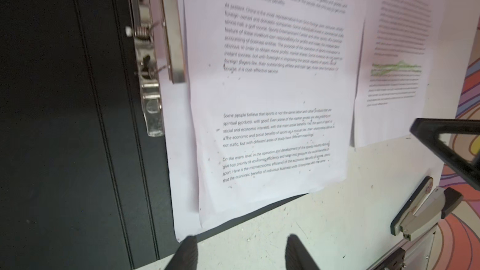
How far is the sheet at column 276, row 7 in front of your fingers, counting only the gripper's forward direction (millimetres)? Looking down the gripper's axis, the fingertips are behind the sheet at column 276, row 7 by 150 millimetres.
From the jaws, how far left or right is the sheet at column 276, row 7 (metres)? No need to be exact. I need to move sideways to line up with the sheet at column 276, row 7, and the move is 0.04 metres to the right.
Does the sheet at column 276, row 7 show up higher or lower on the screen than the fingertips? The sheet at column 276, row 7 is higher in the picture.
